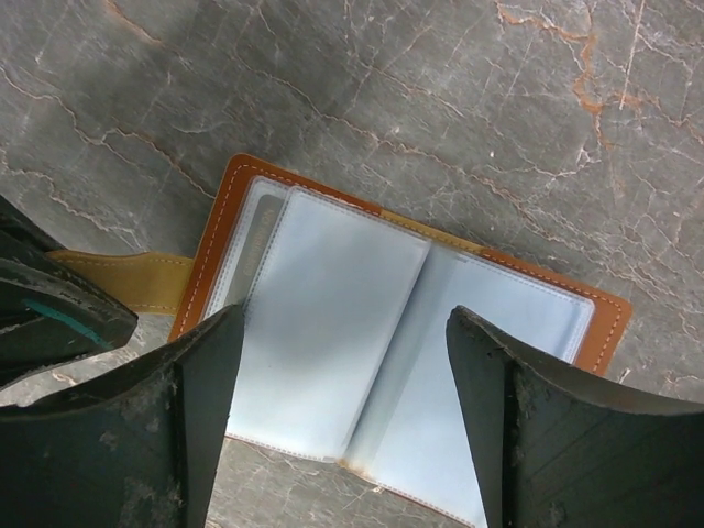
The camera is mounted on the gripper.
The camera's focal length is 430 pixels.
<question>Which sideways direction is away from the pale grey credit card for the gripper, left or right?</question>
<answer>right</answer>
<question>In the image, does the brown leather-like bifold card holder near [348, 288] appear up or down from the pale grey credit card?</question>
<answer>down</answer>
